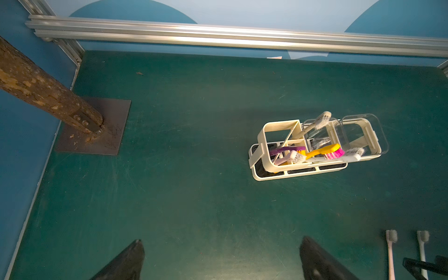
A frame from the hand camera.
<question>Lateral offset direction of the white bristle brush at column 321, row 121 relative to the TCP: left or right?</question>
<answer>Right.</answer>
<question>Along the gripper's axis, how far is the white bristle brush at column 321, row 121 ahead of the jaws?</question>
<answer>22 centimetres.</answer>
